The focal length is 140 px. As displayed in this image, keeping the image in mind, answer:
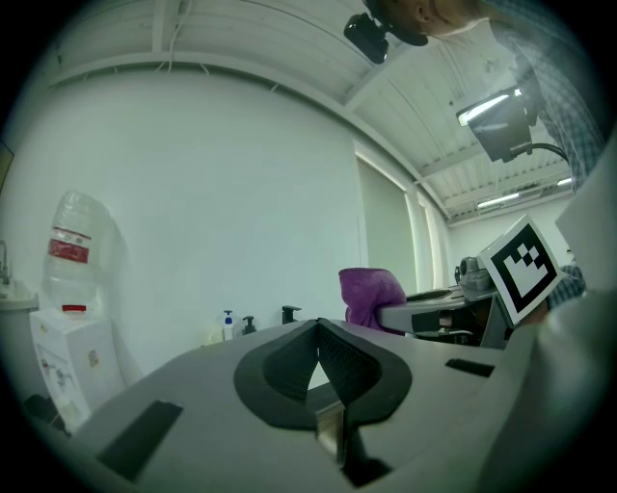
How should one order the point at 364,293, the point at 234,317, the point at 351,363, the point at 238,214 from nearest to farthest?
the point at 351,363 → the point at 364,293 → the point at 234,317 → the point at 238,214

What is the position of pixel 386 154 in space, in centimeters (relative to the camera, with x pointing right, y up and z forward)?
(118.9, 144.9, 192.7)

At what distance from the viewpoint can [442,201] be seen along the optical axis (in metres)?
3.173

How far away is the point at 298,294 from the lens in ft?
2.713

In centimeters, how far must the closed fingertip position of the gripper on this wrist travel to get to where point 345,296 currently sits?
6.5

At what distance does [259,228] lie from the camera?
30.33 inches

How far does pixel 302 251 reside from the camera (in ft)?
2.911

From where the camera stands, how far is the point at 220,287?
62.0 cm

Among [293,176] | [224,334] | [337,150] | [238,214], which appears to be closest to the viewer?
[224,334]

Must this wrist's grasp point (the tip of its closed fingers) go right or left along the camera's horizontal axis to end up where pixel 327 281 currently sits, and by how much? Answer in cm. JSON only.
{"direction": "right", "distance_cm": 10.3}

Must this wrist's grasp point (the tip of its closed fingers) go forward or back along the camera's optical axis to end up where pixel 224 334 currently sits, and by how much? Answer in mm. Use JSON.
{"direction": "forward", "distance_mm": 436}

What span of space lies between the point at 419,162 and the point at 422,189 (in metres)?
0.731

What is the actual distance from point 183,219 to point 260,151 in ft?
2.087

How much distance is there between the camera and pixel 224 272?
643mm

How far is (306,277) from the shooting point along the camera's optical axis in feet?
2.860

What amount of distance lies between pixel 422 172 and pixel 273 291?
3.335 m

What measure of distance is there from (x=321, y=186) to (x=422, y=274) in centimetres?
261.5

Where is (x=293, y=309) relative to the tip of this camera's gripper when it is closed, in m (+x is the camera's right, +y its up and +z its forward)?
(-0.091, -0.255, 0.558)

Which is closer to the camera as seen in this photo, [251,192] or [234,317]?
[234,317]

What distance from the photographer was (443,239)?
330.6 centimetres

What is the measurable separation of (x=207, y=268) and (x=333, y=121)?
1858 mm

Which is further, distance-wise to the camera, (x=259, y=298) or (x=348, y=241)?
(x=348, y=241)

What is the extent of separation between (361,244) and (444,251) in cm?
385.1

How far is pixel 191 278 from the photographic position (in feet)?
1.828

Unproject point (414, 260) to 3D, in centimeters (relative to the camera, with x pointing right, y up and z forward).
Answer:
(184.1, -25.8, 227.4)

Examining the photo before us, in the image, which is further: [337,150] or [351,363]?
[337,150]

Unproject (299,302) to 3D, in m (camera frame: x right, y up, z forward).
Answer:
(-0.067, -0.335, 0.820)
